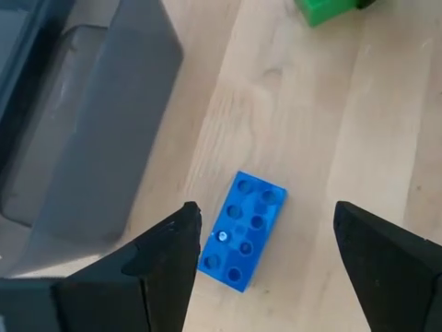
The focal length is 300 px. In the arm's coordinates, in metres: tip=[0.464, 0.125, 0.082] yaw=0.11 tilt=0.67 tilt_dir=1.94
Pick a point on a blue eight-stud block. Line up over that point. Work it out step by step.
Blue eight-stud block: at (243, 231)
Where the gripper would land: (284, 236)
Error right in the image ≈ -0.022 m
Error up in the image ≈ 0.002 m
Image right, in the arm's axes = (cos(yaw), sin(yaw)) = (cos(0.11), sin(0.11)) = (0.994, 0.110)
Image up, in the arm's axes = (-sin(yaw), cos(yaw)) = (-0.110, 0.994)
Move = error right * image right + error up * image up = -0.022 * (0.994, 0.110) + 0.002 * (-0.110, 0.994) = (-0.022, 0.000) m
Target = tip + move = (0.464, 0.125) + (-0.022, 0.000) = (0.442, 0.125) m
Distance to move = sqrt((-0.022)^2 + 0.000^2) = 0.022 m
Lined up already (within 0.02 m)? 0.022 >= 0.02, so no
